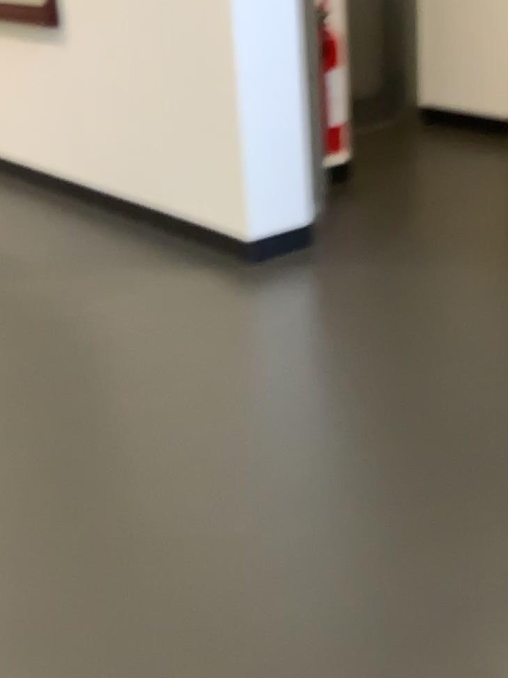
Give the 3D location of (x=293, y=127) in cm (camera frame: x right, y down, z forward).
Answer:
(15, -82, 434)

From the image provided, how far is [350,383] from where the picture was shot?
324 cm

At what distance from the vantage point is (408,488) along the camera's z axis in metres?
2.69

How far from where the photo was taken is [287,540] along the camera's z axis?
251 centimetres

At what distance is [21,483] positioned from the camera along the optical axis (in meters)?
2.82

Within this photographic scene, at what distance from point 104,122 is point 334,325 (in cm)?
167

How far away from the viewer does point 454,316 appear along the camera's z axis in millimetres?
3683

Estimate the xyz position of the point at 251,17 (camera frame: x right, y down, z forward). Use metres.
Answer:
(-0.01, -1.14, 3.95)

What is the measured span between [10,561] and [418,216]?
2.73 m

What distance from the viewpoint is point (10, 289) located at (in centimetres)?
413

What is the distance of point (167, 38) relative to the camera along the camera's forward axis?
4.18 m

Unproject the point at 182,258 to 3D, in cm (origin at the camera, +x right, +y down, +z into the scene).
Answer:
(-27, -31, 434)

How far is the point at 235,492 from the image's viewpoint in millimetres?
2713

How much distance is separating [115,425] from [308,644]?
1.08 metres

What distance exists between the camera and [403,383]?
323 cm
